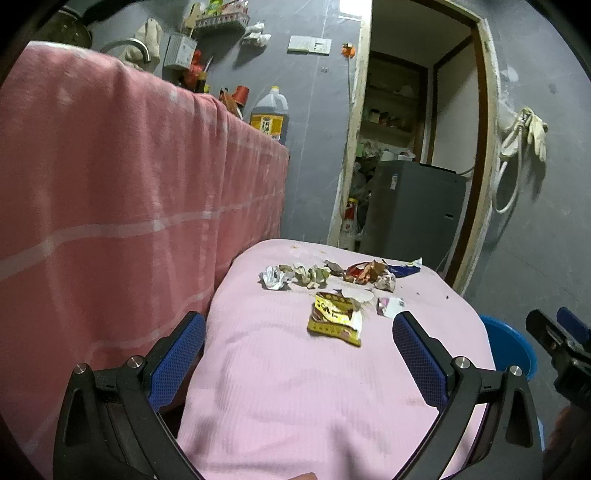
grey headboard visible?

nope

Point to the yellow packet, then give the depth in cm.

x=334, y=319, 25 cm

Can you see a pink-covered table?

yep

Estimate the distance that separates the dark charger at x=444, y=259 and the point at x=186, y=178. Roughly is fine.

not in this picture

